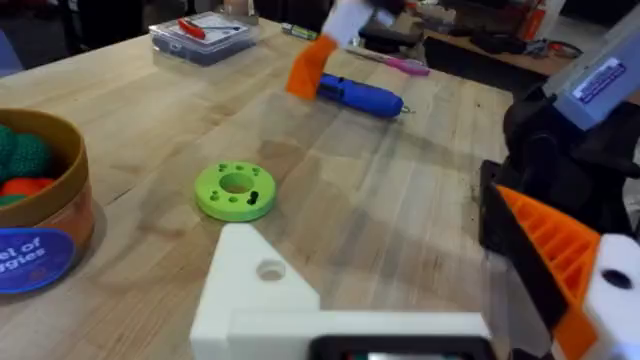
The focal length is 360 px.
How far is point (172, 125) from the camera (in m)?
0.507
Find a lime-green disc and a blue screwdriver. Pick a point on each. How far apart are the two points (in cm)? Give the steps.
Lime-green disc: at (237, 190), depth ~ 42.1 cm
Blue screwdriver: at (361, 97), depth ~ 62.6 cm
Difference in the image plane ~ 23.0 cm
Depth difference = 62.6 - 42.1 = 20.5 cm
Straight-line distance = sqrt(difference in the image plane**2 + depth difference**2) = sqrt(23.0**2 + 20.5**2) = 30.8 cm
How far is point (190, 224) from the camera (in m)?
0.372
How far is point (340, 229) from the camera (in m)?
0.407
